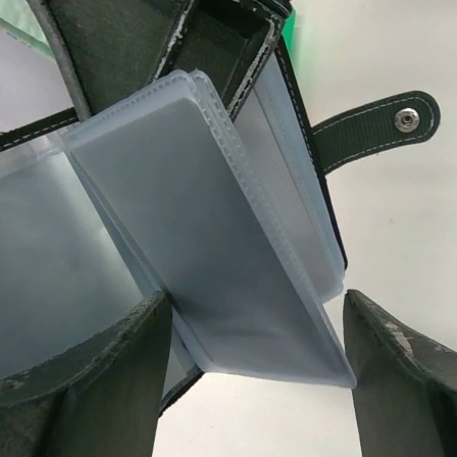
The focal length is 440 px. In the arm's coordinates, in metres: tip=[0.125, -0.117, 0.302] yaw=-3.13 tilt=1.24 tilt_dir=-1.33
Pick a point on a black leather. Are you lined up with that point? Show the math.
Black leather: pixel (359, 133)
Where the gripper would land, going straight down: (257, 301)
Offset right in the image ≈ 0.029 m
Offset up in the image ≈ 0.071 m
Image right, in the arm's axes = (cos(yaw), sin(yaw)) = (cos(-3.13), sin(-3.13)) = (-1.000, -0.012)
Image up, in the arm's axes = (-sin(yaw), cos(yaw)) = (0.012, -1.000)
Move = offset right * image right + offset up * image up = 0.029 * (-1.000, -0.012) + 0.071 * (0.012, -1.000) = (-0.028, -0.071) m
Goal = tip + move = (0.125, -0.117) + (-0.028, -0.071) = (0.097, -0.188) m
Distance to move = sqrt((-0.028)^2 + (-0.071)^2) = 0.076 m
Lined up (within 0.02 m)? 0.076 >= 0.02, so no
